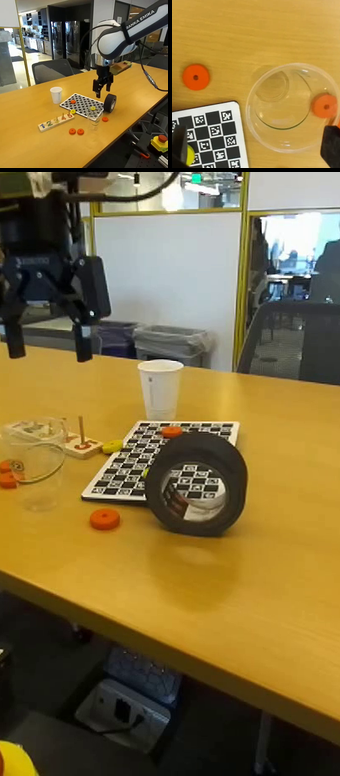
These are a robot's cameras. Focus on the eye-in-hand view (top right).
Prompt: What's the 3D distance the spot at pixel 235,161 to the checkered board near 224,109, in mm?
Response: 85 mm.

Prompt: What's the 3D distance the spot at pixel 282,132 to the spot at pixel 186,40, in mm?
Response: 193 mm.

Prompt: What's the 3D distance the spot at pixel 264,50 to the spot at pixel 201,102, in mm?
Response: 115 mm.

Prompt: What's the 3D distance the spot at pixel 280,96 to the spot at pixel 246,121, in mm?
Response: 61 mm.

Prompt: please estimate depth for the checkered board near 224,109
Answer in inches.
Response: 14.1 in.

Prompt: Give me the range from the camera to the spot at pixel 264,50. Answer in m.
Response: 0.358 m.

